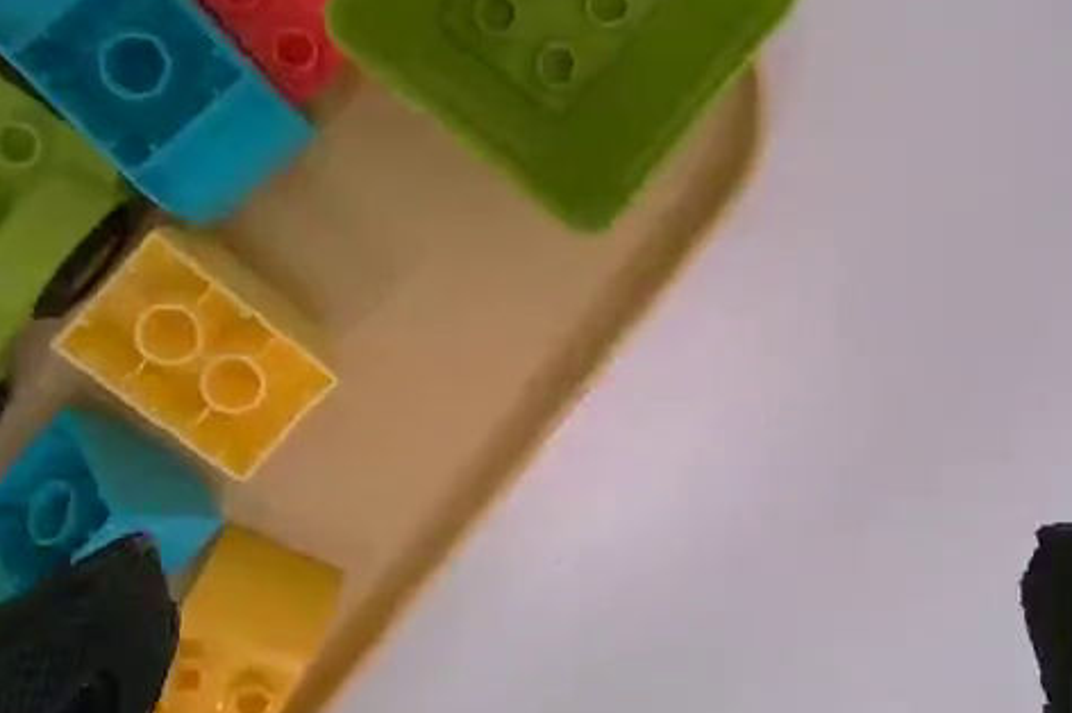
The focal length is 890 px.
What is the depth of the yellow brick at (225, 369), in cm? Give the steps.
Real size ≈ 4.7 cm
Edges: (111, 277), (291, 423)
Apparent size = √((291 − 111)² + (423 − 277)²) = 232 px
Distance from the camera = focal length × real size ÷ apparent size = 890 × 4.7 ÷ 232 = 18.0 cm
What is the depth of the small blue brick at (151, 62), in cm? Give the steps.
Real size ≈ 3.3 cm
Edges: (81, 129), (205, 13)
Apparent size = √((205 − 81)² + (129 − 13)²) = 170 px
Distance from the camera = focal length × real size ÷ apparent size = 890 × 3.3 ÷ 170 = 17.3 cm
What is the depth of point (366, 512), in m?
0.221
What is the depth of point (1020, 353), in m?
0.245
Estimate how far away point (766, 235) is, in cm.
22.5
